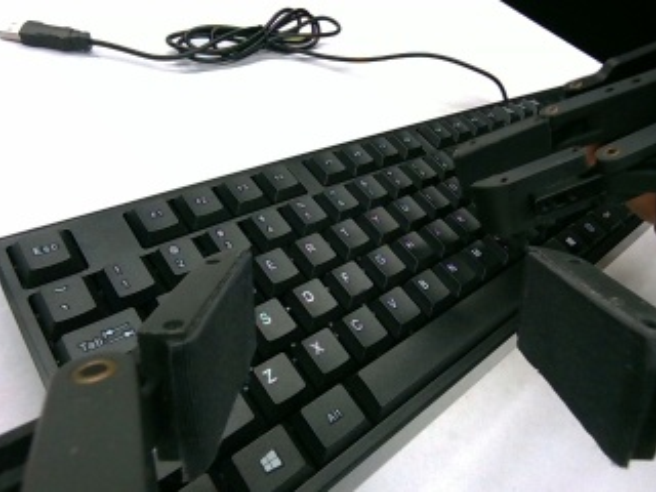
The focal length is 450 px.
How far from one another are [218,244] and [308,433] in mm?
76

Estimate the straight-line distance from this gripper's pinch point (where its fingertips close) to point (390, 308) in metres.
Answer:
0.063

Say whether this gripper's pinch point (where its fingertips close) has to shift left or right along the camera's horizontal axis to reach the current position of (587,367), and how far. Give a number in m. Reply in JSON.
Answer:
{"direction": "right", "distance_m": 0.031}

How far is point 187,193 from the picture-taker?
0.184m

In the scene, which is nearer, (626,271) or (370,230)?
(370,230)

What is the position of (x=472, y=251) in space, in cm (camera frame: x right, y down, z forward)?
(6.8, 0.2, 20.4)

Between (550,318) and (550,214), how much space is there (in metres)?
0.082

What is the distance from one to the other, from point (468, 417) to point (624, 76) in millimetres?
158

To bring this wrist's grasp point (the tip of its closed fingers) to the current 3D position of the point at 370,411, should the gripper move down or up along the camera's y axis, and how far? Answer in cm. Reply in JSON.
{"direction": "down", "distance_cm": 4.8}

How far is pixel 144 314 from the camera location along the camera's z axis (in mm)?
153

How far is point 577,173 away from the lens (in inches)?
5.96

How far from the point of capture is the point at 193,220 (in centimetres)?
17.8

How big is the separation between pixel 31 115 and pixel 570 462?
0.289m

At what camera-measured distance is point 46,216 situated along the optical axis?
0.189m

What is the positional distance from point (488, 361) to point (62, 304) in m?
0.161

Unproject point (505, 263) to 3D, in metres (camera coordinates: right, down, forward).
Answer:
(0.085, 0.008, 0.209)

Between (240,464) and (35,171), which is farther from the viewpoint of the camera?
(35,171)

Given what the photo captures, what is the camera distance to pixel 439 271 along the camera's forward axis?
0.194 m

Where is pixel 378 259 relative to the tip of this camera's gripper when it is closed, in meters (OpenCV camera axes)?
(0.005, -0.002, 0.073)

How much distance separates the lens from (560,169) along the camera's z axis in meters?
0.151

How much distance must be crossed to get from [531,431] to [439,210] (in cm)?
10.6

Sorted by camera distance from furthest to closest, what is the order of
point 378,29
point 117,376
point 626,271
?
point 378,29
point 626,271
point 117,376

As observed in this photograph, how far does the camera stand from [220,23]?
338 mm

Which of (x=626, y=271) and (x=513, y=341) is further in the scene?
(x=626, y=271)

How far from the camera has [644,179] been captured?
0.473 ft

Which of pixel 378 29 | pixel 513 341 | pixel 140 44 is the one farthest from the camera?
pixel 378 29

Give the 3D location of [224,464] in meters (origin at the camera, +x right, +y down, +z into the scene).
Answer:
(-0.029, 0.062, 0.128)
